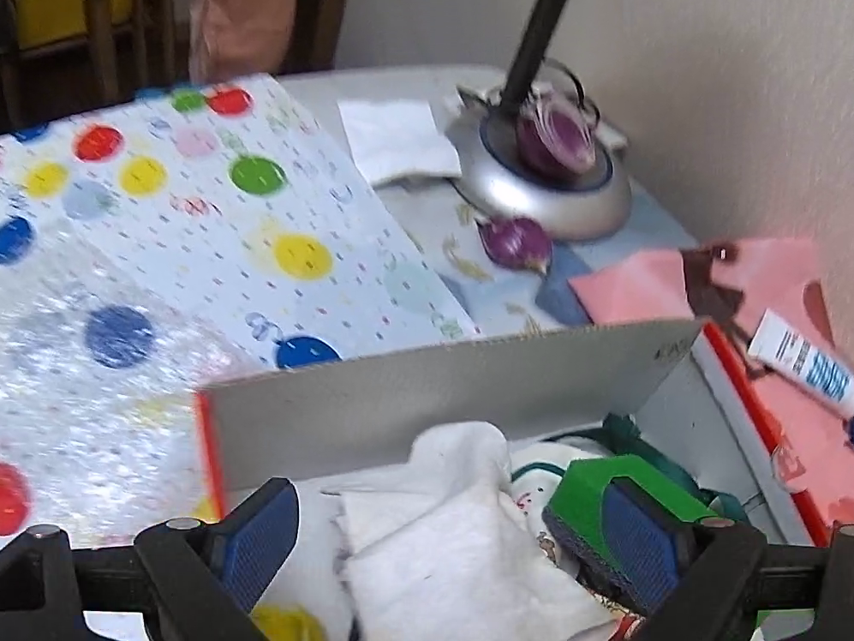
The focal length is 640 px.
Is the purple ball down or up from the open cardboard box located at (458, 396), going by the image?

up

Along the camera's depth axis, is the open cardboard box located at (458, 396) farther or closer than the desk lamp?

closer

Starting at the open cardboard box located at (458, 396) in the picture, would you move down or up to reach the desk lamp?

up

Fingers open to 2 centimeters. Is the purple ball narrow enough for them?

No.

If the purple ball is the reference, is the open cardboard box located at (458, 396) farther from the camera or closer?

closer

